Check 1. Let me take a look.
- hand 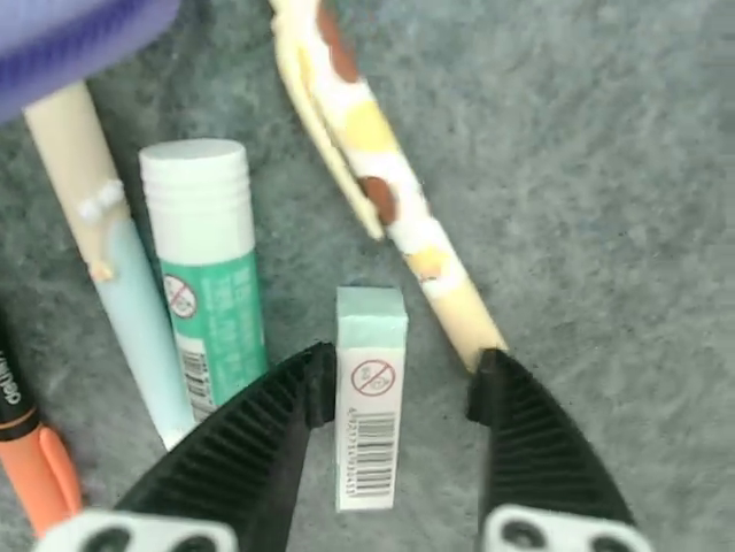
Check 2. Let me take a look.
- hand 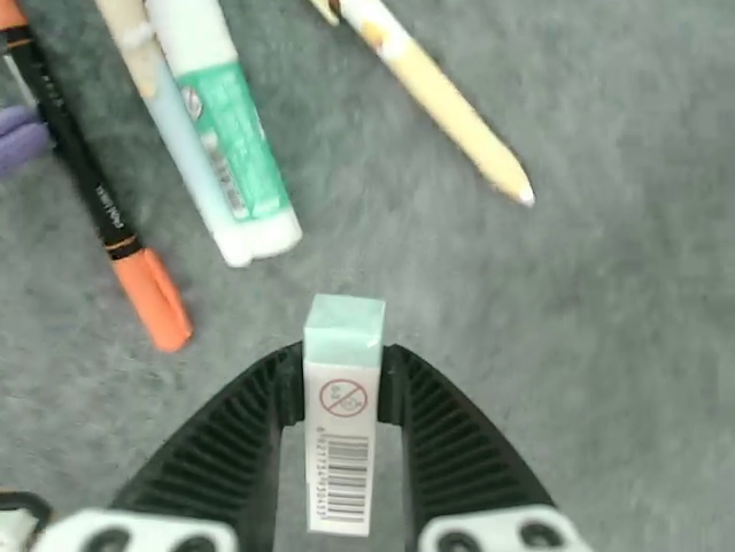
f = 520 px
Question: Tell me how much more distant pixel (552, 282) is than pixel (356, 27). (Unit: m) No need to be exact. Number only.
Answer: 0.05

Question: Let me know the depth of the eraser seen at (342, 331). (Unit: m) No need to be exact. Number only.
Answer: 0.11

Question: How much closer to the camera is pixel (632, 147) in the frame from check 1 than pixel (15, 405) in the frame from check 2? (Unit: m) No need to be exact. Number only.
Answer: 0.11

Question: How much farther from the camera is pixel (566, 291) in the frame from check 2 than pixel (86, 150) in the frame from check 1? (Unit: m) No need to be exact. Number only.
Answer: 0.11

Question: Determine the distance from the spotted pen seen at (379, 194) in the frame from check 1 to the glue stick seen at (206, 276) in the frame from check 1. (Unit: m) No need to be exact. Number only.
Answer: 0.04

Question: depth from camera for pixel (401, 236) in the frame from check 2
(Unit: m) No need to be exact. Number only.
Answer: 0.19

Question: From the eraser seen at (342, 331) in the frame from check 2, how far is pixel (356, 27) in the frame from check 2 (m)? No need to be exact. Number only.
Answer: 0.10

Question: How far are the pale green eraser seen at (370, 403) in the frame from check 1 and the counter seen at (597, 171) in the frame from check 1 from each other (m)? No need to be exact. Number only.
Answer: 0.07

